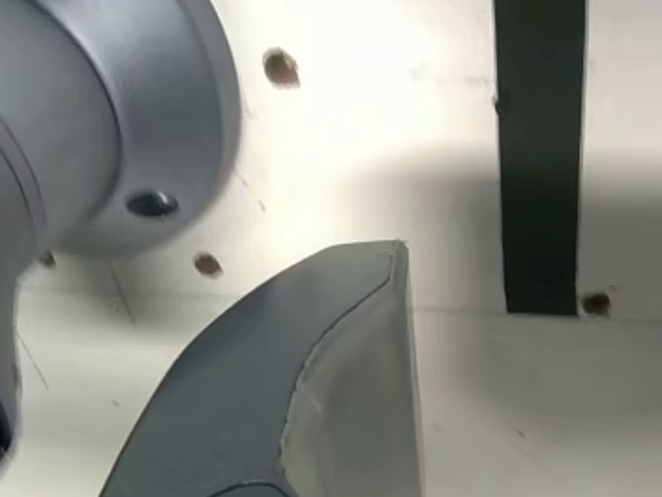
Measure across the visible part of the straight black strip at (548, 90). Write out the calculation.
Real span ~ 2.0 cm
Opposite edges: (496, 90), (582, 90)
Span in the image = 582 - 496 = 86 px
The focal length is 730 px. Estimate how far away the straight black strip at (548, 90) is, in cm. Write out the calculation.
Distance = focal length * real span / span in the image = 730 * 2.0 / 86 = 17.0 cm
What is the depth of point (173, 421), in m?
0.085
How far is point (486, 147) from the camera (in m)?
0.180
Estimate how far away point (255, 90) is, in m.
0.184
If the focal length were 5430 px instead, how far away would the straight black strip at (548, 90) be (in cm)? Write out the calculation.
Distance = focal length * real span / span in the image = 5430 * 2.0 / 86 = 126.3 cm
